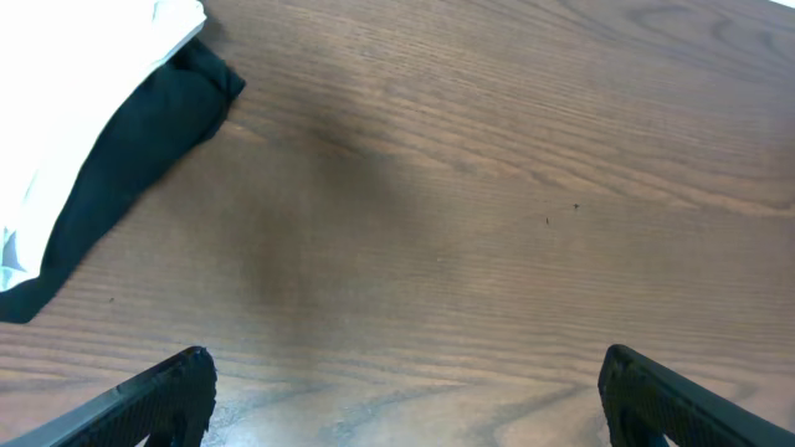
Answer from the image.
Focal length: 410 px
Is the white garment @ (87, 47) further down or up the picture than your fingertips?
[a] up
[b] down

a

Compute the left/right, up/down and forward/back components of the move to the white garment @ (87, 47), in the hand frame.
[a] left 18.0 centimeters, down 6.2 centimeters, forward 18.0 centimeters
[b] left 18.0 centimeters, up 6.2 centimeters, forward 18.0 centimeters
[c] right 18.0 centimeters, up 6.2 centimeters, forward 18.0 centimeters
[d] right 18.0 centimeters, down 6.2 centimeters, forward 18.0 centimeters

b

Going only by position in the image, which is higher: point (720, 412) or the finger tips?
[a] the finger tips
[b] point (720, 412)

a

